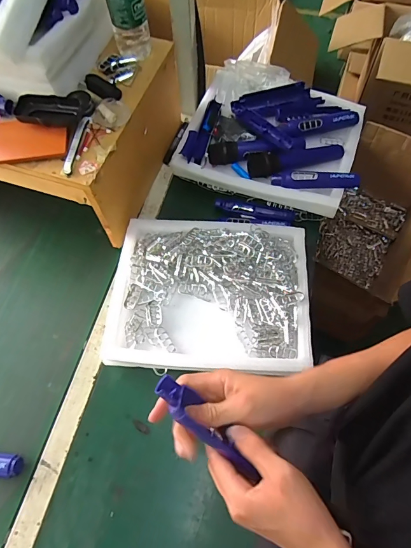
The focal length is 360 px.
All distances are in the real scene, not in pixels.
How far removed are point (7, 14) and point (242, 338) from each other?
1.946 ft

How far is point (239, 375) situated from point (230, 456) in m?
0.076

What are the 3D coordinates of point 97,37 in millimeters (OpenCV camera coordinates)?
(-199, -438, 667)

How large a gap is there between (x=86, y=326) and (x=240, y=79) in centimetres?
63.8

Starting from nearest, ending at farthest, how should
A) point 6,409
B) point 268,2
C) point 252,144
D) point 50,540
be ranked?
point 50,540 < point 6,409 < point 252,144 < point 268,2

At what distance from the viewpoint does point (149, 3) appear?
1208 mm

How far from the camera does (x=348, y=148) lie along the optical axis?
0.727 meters

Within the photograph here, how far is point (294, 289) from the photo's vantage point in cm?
65.4

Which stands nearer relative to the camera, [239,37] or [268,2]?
[268,2]

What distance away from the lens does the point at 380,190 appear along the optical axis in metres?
1.209

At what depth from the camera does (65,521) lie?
552 mm

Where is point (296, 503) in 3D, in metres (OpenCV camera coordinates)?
(0.077, 0.192, 0.305)

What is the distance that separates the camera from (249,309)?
2.139ft

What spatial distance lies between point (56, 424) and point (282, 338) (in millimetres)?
404

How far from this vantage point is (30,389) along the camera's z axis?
64.4cm

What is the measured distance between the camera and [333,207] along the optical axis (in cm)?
68.7

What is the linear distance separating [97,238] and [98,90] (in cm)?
28.5

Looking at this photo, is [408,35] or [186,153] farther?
[408,35]

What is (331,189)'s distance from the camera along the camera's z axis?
0.694 m

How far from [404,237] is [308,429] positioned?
2.874 ft

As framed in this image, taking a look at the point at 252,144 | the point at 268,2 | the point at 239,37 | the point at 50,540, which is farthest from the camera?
the point at 239,37

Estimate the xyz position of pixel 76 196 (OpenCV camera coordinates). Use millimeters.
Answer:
(-217, -132, 619)

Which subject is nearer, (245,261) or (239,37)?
(245,261)
